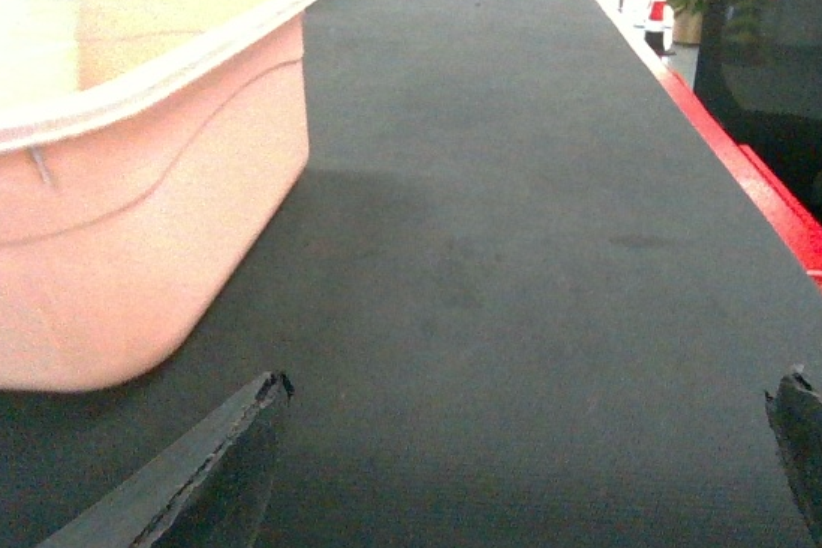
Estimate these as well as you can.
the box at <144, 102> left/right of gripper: Left
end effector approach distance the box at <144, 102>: 143 mm
